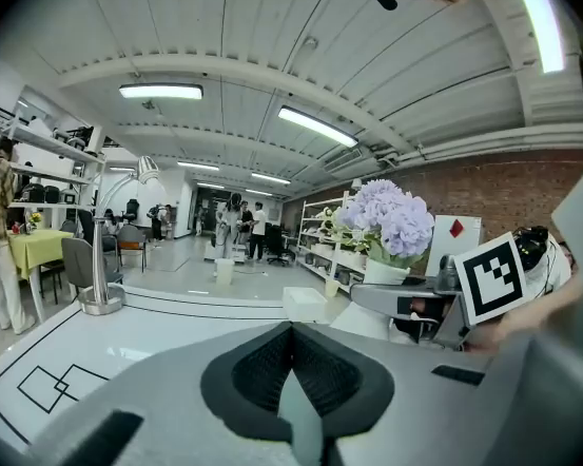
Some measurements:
(1) distance point (302,129) and point (200,337)
A. 3.17 m
B. 1.41 m
C. 0.94 m
D. 2.11 m
Solution: A
(2) How far is point (370,334) from where the picture was taken?
A. 0.08 m
B. 0.16 m
C. 0.04 m
Solution: B
(3) Give the 3D distance separating point (292,280) and point (269,151).
A. 5.66 m
B. 11.01 m
C. 1.50 m
D. 2.91 m
Solution: D
(4) From the camera, how far is point (292,280)?
A. 3.15 m
B. 1.50 m
C. 1.03 m
D. 2.17 m
Solution: A
(5) Work out how far point (372,152) is from point (406,146).
A. 1.02 m
B. 0.64 m
Solution: B
(6) Please tell me the depth of point (302,129) as seen from the camera.
A. 2.62 m
B. 1.22 m
C. 0.56 m
D. 0.26 m
Solution: A
(7) If I'm looking through this camera, how far away is point (200,337)?
A. 2.50 m
B. 0.30 m
C. 1.24 m
D. 0.61 m
Solution: B
(8) How much distance separates the camera from point (406,146)?
A. 0.53 m
B. 2.15 m
C. 1.07 m
D. 4.33 m
Solution: B
